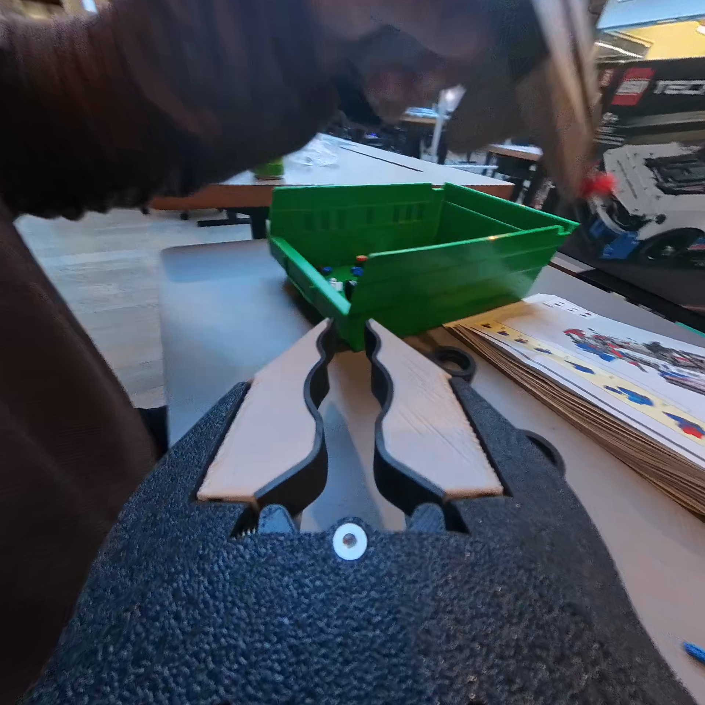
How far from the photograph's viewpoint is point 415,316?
0.295 meters

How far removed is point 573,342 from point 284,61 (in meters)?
0.328

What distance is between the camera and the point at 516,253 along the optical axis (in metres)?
0.306

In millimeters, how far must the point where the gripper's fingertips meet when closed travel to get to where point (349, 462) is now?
100

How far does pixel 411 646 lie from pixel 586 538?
0.040 metres

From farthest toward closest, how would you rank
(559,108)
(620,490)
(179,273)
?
(179,273), (620,490), (559,108)

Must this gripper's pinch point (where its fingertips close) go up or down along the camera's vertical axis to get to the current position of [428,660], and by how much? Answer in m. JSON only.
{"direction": "down", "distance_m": 0.055}

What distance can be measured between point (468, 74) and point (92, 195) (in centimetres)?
27.5

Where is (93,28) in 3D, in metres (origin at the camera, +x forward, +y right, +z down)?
(0.177, -0.155, -0.194)

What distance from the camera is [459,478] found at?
6.7 cm

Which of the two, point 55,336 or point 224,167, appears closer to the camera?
point 55,336

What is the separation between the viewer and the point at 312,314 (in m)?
0.335

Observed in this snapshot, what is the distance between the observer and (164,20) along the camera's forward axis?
6.54 inches

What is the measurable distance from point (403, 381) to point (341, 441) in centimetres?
13.1

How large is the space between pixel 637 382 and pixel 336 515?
259 mm

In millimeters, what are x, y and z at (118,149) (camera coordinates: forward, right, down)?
(208, -165, -143)

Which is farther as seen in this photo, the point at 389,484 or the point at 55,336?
the point at 55,336

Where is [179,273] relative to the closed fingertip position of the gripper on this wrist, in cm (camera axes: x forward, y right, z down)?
(23.0, -22.4, -8.8)

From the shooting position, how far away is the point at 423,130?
297.9 centimetres

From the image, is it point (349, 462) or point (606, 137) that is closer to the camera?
point (349, 462)

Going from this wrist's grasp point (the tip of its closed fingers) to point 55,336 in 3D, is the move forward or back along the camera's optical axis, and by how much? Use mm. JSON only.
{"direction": "forward", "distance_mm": 21}

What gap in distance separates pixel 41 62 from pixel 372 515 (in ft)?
1.120

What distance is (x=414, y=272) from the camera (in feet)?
0.809

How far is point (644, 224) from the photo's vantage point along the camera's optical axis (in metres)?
0.442

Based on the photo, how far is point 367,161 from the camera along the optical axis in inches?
31.63

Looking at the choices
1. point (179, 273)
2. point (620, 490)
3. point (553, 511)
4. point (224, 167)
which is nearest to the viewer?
point (553, 511)

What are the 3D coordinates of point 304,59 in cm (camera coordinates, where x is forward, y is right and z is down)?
(17.2, -2.8, -17.0)
